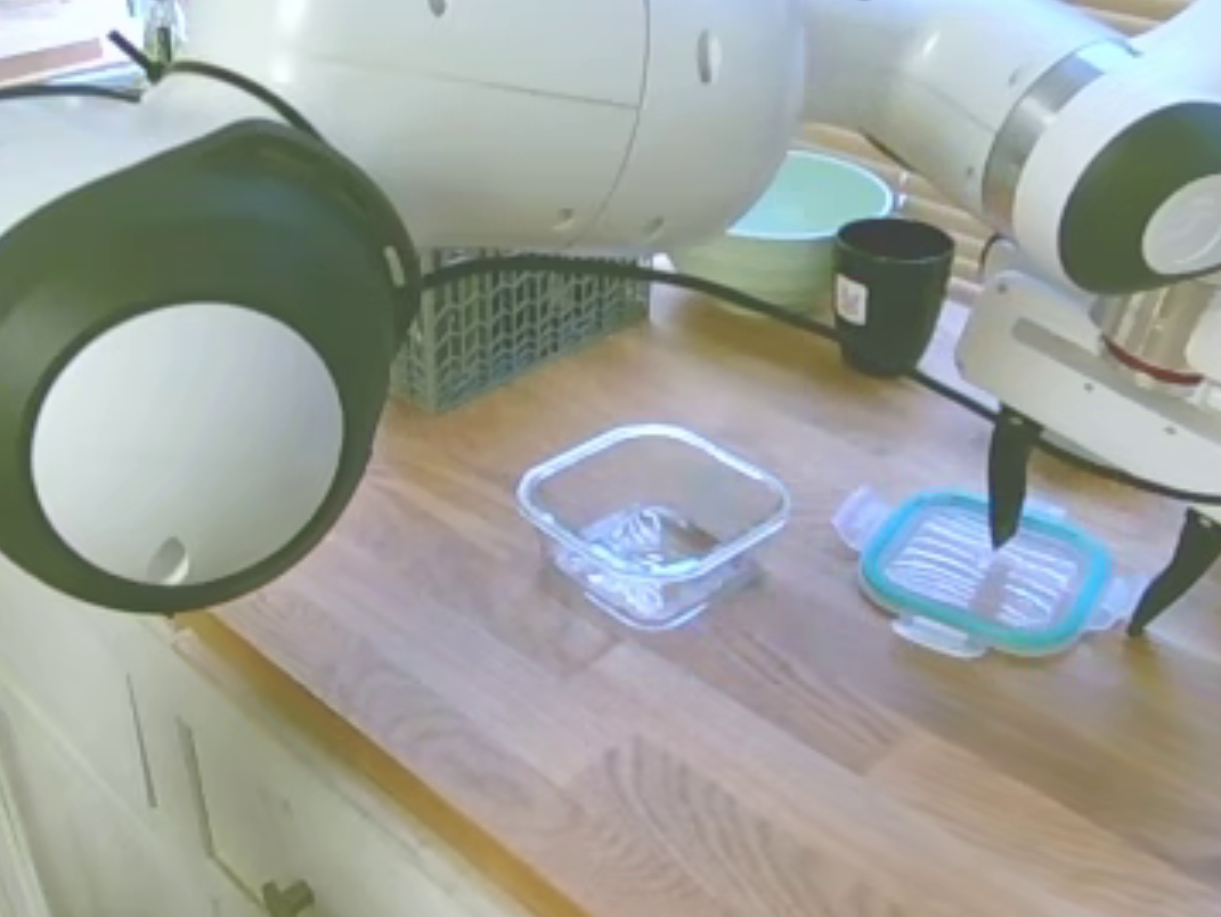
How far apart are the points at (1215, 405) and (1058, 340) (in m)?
0.083
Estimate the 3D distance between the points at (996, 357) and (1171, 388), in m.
0.093
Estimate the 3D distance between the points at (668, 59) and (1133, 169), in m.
0.219
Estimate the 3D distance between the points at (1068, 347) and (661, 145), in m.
0.372
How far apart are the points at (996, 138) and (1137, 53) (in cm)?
5.9
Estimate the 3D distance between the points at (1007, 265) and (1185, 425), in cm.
11.7
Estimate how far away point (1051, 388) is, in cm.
68.2
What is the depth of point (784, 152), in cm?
41.0
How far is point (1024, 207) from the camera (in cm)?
52.3
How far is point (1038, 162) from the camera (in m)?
0.512
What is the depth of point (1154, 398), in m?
0.643
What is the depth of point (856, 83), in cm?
56.0
